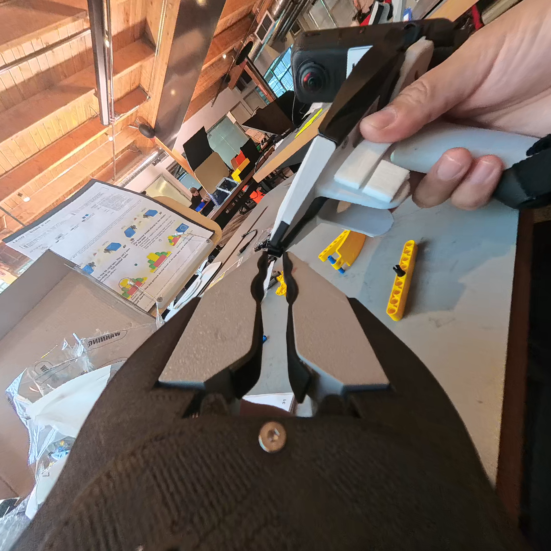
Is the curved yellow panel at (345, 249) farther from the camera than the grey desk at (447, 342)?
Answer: yes
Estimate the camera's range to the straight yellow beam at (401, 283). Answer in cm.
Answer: 17.2 cm
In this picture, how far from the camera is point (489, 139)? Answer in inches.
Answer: 5.1 in
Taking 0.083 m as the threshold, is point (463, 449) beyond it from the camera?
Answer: no
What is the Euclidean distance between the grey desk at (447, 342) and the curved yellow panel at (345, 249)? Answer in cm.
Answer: 12.4 cm
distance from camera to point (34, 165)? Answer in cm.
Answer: 422.4 cm
